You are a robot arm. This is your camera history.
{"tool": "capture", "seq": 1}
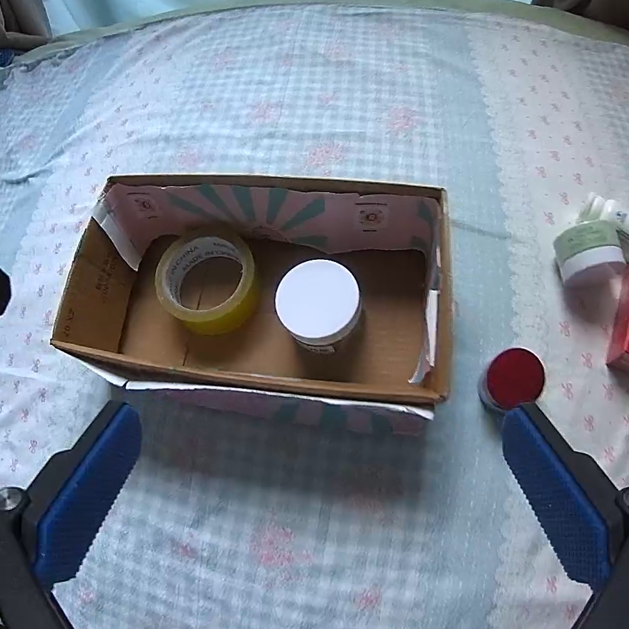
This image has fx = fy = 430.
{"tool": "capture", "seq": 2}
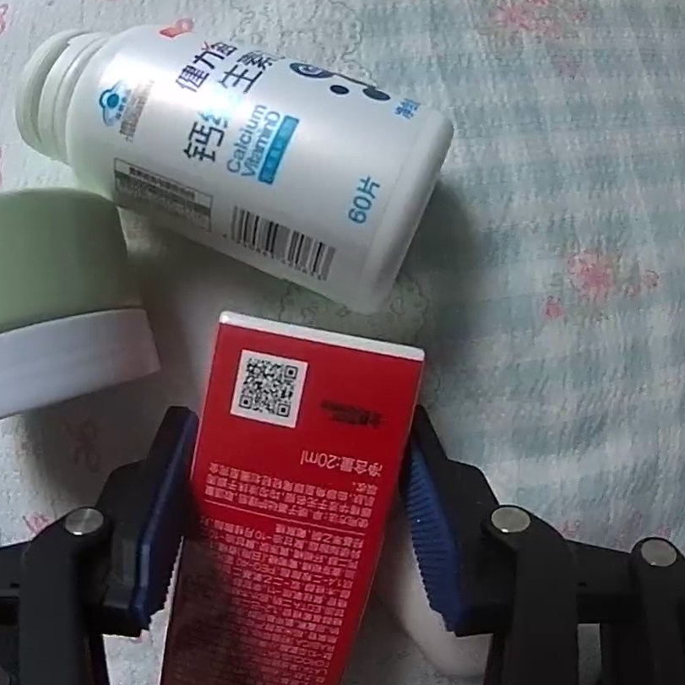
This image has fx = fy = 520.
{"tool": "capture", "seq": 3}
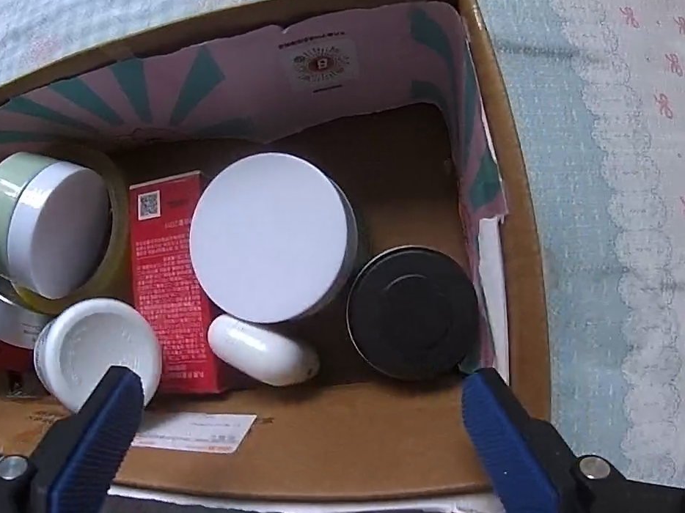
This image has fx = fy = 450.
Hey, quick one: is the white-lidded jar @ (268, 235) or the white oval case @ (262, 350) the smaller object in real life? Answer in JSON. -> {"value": "white oval case"}
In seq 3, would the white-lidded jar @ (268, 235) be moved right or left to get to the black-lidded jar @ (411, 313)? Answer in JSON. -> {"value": "right"}
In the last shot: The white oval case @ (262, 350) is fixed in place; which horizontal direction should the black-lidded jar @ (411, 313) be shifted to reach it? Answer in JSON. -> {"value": "left"}
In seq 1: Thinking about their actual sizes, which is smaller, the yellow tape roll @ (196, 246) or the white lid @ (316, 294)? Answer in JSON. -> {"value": "white lid"}
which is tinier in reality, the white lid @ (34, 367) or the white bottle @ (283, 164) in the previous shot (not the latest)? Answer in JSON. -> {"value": "white lid"}
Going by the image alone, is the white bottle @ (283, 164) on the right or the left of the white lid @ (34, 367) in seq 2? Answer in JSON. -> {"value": "right"}
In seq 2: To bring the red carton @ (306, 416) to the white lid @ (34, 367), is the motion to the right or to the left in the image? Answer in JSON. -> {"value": "left"}
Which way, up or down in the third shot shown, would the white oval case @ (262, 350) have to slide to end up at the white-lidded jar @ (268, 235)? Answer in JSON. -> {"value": "up"}
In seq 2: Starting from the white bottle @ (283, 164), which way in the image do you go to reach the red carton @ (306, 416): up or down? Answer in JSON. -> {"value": "down"}
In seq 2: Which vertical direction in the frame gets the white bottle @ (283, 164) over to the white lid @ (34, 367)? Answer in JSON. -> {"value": "down"}
